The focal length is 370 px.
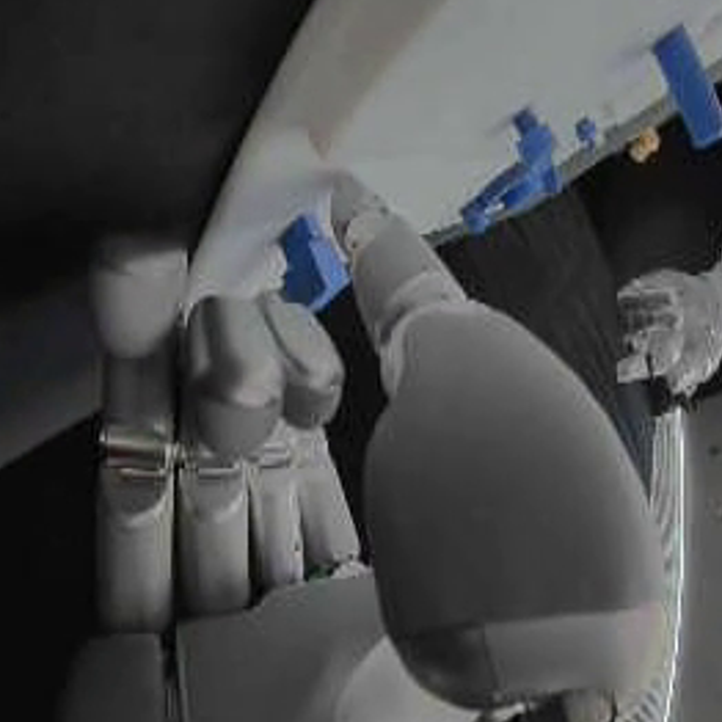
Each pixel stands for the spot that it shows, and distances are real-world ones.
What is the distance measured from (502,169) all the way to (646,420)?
265.3cm

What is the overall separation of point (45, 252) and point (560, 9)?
12.6 cm

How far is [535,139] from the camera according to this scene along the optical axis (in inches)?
4.05

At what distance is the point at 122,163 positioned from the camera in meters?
0.065

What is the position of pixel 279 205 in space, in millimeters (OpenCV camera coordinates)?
(-26, -40, 113)

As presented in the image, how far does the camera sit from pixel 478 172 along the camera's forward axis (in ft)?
0.648

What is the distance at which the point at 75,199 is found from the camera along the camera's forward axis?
0.064 meters

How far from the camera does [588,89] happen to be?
0.117 m

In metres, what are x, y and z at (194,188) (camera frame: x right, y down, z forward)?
(-0.045, -0.037, 0.090)

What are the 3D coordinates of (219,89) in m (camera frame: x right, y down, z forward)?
(-0.030, -0.045, 0.066)

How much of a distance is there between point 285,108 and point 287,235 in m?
0.058

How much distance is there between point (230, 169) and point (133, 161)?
1.18 inches

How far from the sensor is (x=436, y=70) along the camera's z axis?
6.3 centimetres

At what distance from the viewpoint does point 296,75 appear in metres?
0.067

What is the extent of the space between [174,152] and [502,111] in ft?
0.304

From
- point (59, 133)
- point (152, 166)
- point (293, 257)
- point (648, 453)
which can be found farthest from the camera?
point (648, 453)

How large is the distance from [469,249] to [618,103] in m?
0.972

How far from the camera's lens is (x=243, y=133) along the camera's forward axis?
3.29 inches

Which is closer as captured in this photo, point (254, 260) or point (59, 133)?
point (59, 133)

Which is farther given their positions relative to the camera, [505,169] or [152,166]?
[505,169]

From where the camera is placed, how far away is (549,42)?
70 mm

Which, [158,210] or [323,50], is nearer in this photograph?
[323,50]

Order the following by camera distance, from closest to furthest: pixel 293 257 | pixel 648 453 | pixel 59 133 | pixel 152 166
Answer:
pixel 59 133
pixel 152 166
pixel 293 257
pixel 648 453
